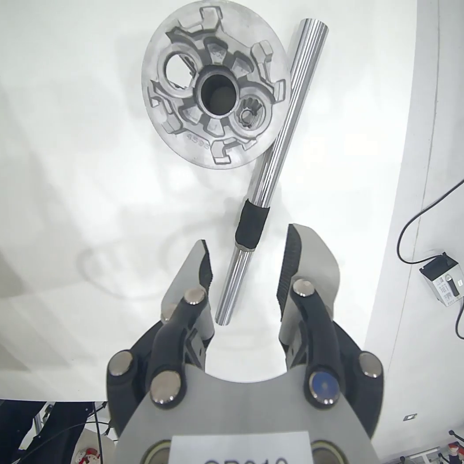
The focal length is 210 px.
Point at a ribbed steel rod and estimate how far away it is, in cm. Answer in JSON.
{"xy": [271, 159], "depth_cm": 14.1}
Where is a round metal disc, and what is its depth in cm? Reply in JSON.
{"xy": [215, 84], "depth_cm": 8.2}
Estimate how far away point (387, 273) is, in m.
0.911
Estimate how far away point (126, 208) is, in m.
0.162
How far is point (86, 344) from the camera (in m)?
0.234
